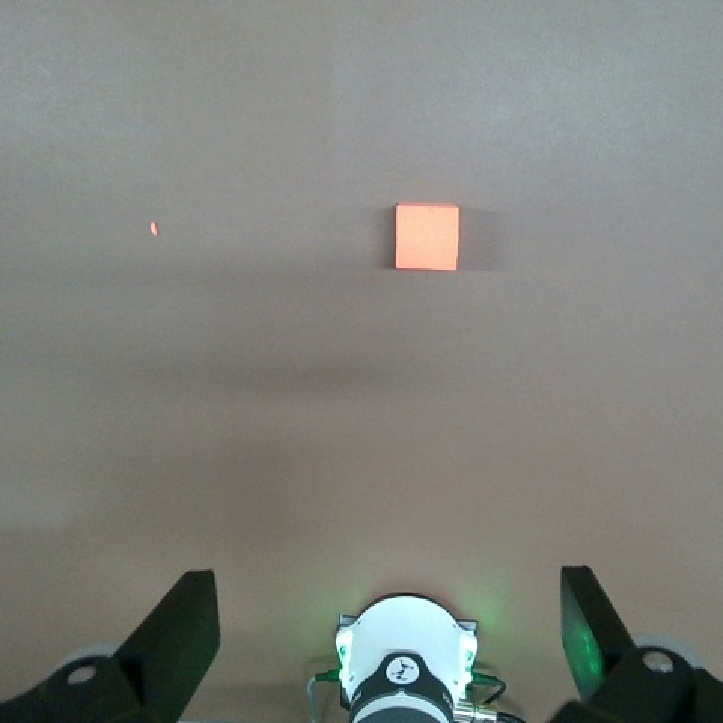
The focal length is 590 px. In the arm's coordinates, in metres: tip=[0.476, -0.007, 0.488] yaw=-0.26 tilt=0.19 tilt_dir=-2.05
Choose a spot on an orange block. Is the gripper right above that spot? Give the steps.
Orange block: pixel (428, 235)
Where the gripper would land: (433, 281)
Offset right in the image: about -0.003 m
Offset up in the image: about 0.054 m
Image right, in the arm's axes = (cos(yaw), sin(yaw)) = (cos(-0.26), sin(-0.26)) = (0.966, -0.257)
Image up, in the arm's axes = (-sin(yaw), cos(yaw)) = (0.257, 0.966)
Move = offset right * image right + offset up * image up = -0.003 * (0.966, -0.257) + 0.054 * (0.257, 0.966) = (0.011, 0.053) m
Target = tip + move = (0.476, -0.007) + (0.011, 0.053) = (0.487, 0.046) m
Length of the move = sqrt(0.011^2 + 0.053^2) = 0.054 m
Lined up (within 0.02 m)? 0.054 >= 0.02, so no
